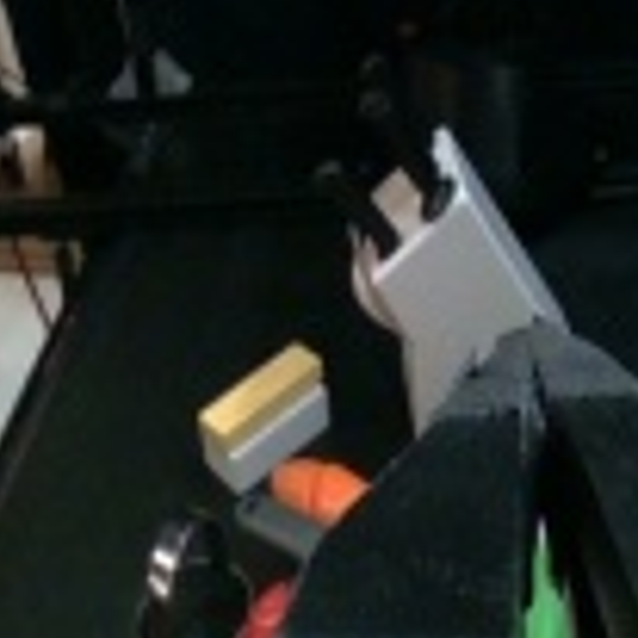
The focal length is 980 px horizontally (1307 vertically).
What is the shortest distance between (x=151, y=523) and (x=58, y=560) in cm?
5.2

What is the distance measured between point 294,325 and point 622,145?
367 millimetres

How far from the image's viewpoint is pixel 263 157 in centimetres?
92.0

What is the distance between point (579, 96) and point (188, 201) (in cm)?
38.1

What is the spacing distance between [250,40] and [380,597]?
0.96 meters

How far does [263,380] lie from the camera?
2.004 ft

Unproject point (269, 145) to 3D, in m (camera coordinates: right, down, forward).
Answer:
(-0.044, -0.123, 0.936)

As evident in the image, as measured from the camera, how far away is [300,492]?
555 millimetres

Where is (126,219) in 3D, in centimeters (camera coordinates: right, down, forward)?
(-15.7, -6.3, 85.1)

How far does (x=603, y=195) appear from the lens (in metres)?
0.82

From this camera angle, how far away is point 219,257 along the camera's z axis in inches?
32.43

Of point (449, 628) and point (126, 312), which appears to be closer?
point (449, 628)

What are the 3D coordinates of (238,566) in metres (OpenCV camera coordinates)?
(-0.042, 0.102, 0.560)

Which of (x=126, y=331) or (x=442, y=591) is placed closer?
(x=442, y=591)

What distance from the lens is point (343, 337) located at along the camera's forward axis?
0.72m

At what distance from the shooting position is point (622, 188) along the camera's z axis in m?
0.82

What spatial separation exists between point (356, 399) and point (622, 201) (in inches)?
11.99

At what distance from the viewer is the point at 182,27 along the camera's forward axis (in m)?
1.01

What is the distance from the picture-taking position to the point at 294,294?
76.8 centimetres
